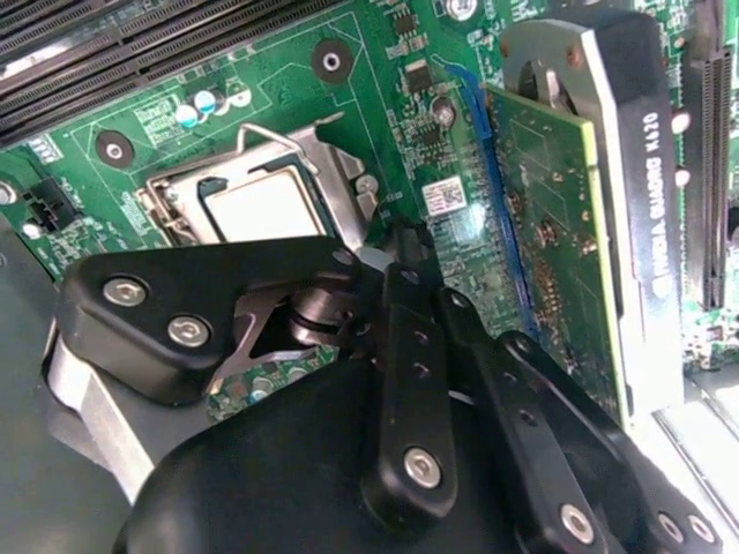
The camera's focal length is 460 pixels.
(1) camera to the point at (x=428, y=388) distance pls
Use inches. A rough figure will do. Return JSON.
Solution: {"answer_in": 3}
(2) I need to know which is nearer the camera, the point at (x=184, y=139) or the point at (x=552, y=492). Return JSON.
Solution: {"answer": "point at (x=552, y=492)"}
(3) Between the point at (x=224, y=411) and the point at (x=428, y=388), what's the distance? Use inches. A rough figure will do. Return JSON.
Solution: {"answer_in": 6}
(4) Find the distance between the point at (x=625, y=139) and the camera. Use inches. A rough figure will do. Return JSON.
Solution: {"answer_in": 3}
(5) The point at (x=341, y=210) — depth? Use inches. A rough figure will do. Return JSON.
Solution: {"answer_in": 6}
